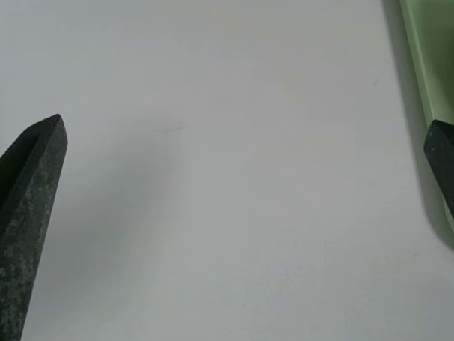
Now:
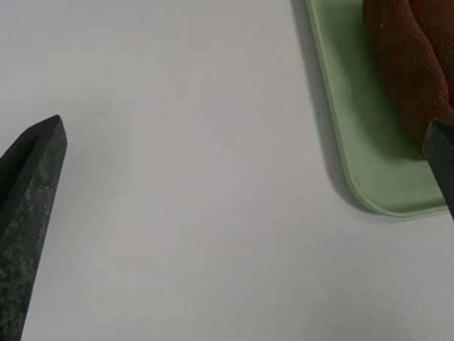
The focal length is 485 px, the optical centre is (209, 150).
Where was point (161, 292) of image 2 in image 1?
[231, 330]
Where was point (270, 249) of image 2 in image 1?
[357, 292]
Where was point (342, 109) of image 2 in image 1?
hidden
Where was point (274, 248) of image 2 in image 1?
[361, 291]
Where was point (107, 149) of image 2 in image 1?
[181, 166]
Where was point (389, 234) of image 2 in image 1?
out of view
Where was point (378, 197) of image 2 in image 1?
out of view
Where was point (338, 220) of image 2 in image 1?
[436, 266]
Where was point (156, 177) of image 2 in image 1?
[232, 201]
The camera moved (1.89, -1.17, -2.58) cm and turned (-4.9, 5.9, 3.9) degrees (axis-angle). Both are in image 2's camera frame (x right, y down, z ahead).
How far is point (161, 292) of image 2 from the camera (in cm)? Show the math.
In image 1: (231, 330)
Lens distortion: small
Without the rotation = (231, 330) rotated by (4.9, -5.9, -3.9) degrees = (192, 284)
Parallax in x = 192 − 161 = 31 px
Pixels from centre = 192 − 209 = -17 px
Depth = (focal length × move right − pixels from centre × move ahead) ÷ parallax = (485 × 1.89 − (-17) × (-2.58)) ÷ 31 = (916.65 − 43.86) ÷ 31 = 872.79 ÷ 31 = 28.2 cm
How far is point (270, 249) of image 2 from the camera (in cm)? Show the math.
In image 1: (357, 292)
Lens distortion: small
Without the rotation = (357, 292) rotated by (4.9, -5.9, -3.9) degrees = (309, 237)
Parallax in x = 309 − 270 = 39 px
Pixels from centre = 309 − 209 = 100 px
Depth = (focal length × move right − pixels from centre × move ahead) ÷ parallax = (485 × 1.89 − 100 × (-2.58)) ÷ 39 = (916.65 − (-258)) ÷ 39 = 1174.65 ÷ 39 = 30.1 cm
